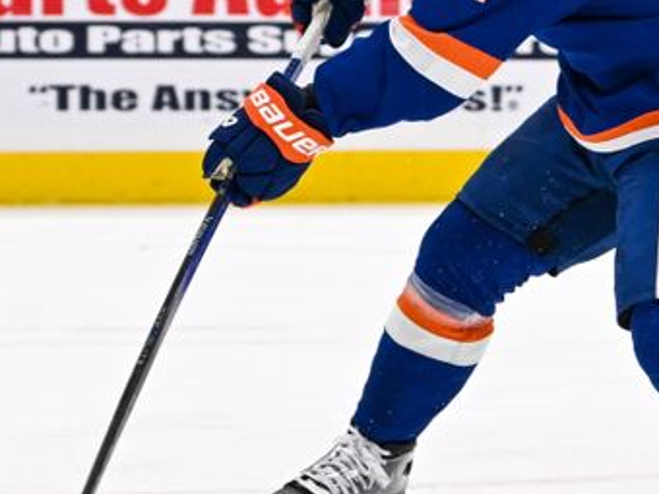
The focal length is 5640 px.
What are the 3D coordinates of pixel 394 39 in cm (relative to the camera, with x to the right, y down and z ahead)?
(8, -24, 654)

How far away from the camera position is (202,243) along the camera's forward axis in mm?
7098

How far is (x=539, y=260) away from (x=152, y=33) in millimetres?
9299

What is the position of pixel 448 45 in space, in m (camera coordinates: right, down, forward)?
(0.14, -0.23, 6.50)

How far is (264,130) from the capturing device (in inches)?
257

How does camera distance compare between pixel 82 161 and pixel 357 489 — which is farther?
pixel 82 161

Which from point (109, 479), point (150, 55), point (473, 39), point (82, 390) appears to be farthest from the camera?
point (150, 55)

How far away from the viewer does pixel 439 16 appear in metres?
6.50

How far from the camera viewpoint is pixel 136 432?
898cm

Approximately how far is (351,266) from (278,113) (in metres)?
7.13

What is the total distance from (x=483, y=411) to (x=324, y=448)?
756 millimetres

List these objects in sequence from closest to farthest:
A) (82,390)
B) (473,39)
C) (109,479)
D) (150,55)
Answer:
(473,39) → (109,479) → (82,390) → (150,55)

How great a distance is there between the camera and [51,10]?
16.6m

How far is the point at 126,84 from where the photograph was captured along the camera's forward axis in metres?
16.6

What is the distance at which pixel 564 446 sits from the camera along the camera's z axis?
8775mm

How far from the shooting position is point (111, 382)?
10.1 meters

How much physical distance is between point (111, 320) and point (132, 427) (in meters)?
2.70

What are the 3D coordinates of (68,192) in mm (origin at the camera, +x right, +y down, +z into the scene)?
(-766, -160, 16607)

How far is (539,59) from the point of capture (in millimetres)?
16689

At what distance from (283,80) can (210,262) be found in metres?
7.08

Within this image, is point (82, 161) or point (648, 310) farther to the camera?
point (82, 161)

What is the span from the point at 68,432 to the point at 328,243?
567 cm
